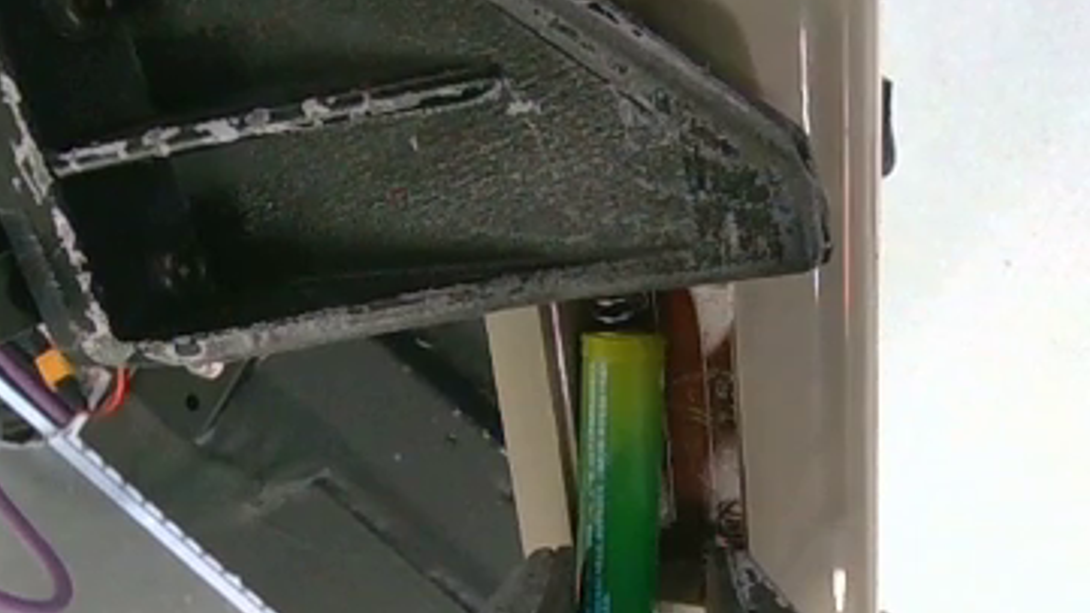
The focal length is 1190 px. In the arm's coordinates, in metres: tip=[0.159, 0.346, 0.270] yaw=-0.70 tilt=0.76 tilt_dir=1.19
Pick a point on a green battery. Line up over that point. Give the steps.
Green battery: at (620, 366)
Where the gripper would land: (640, 569)
Error right in the image ≈ 0.000 m
Error up in the image ≈ 0.026 m
Image right, in the arm's axes = (cos(yaw), sin(yaw)) = (cos(-0.70), sin(-0.70)) = (0.765, -0.644)
Image up, in the arm's axes = (-sin(yaw), cos(yaw)) = (0.644, 0.765)
Move = error right · image right + error up · image up = 0.000 · (0.765, -0.644) + 0.026 · (0.644, 0.765) = (0.017, 0.020) m
Target = tip + move = (0.159, 0.346) + (0.017, 0.020) = (0.176, 0.366) m
Length of the move = √(0.017² + 0.020²) = 0.026 m
Lined up before the move (within 0.02 m)? 0.026 ≥ 0.02, so no
